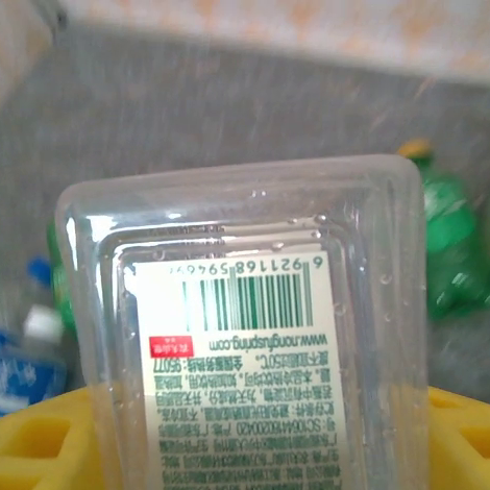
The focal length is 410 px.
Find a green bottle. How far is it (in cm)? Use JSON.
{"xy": [461, 276], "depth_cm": 30.3}
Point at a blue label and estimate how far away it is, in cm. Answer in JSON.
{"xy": [14, 381], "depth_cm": 31.7}
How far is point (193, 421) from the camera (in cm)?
6.1
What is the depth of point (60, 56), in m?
0.59
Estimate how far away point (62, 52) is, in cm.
59.7
